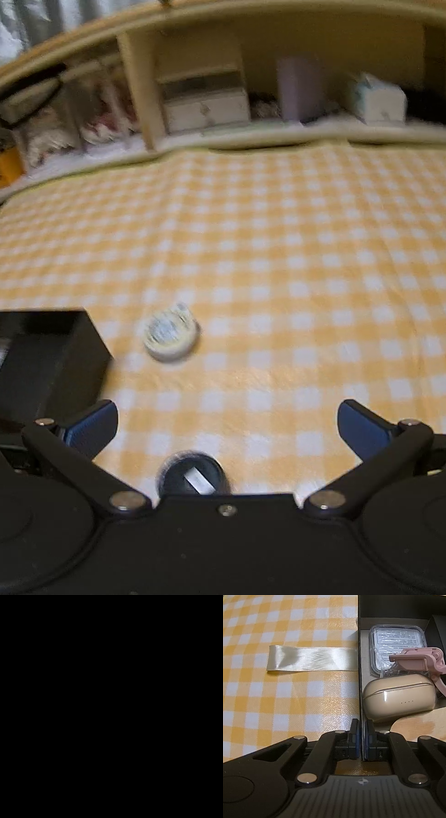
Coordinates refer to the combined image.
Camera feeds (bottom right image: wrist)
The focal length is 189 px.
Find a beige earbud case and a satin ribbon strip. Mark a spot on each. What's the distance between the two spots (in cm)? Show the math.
Beige earbud case: pixel (399, 697), depth: about 16.9 cm
Satin ribbon strip: pixel (310, 660), depth: about 22.3 cm
Gap in the image plane: about 10.5 cm
Depth gap = 22.3 - 16.9 = 5.4 cm
Straight-line distance = sqrt(gap in the image plane^2 + depth gap^2) = sqrt(10.5^2 + 5.4^2) = 11.8 cm
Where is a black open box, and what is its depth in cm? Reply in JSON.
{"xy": [413, 601], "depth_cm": 20.6}
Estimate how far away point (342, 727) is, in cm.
19.6
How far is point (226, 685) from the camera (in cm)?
20.5
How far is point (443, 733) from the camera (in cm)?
17.0
